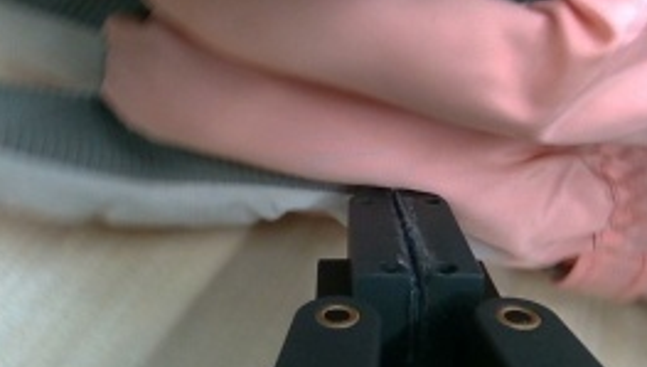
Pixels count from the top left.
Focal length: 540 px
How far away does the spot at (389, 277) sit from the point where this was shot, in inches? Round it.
About 3 inches.
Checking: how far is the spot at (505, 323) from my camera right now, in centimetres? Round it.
Its depth is about 7 centimetres.
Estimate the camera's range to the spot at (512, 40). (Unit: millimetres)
I'd say 79 millimetres.
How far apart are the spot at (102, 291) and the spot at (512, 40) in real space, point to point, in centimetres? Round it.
Straight line: 10 centimetres.
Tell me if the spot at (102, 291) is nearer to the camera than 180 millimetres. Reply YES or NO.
YES
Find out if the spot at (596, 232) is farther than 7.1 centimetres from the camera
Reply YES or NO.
YES
